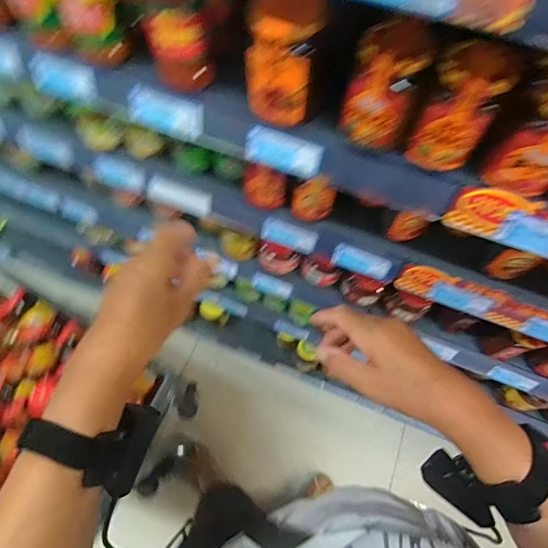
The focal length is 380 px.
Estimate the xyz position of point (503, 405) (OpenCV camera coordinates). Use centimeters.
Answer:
(54.9, 31.4, 91.0)

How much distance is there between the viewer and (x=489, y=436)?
309mm

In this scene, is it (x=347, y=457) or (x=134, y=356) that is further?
(x=347, y=457)

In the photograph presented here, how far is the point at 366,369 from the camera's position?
34.1cm

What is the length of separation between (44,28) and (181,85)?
16.9 cm

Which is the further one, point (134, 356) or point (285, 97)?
point (285, 97)

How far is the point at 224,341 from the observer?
4.192 feet

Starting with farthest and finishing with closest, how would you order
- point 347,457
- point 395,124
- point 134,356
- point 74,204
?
point 347,457 → point 74,204 → point 395,124 → point 134,356

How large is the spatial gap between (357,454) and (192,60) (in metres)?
1.250

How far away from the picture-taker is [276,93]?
376 millimetres

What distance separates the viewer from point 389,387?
0.330 meters

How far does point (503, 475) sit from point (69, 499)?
32.3 centimetres

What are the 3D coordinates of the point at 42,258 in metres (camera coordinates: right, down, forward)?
(-0.843, -0.057, 1.399)

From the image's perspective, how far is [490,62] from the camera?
0.301m

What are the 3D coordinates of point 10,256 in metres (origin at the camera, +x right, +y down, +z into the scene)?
(-0.957, -0.065, 1.396)

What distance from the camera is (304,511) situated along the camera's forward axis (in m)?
0.390

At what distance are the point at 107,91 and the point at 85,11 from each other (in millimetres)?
95

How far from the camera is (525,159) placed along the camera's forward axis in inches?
13.02

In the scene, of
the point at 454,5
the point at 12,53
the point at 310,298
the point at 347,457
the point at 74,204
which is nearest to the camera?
the point at 454,5

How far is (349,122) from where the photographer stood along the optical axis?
376 millimetres

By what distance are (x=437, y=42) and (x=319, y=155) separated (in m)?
0.150

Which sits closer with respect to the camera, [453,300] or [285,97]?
[285,97]

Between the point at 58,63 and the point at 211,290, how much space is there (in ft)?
2.125
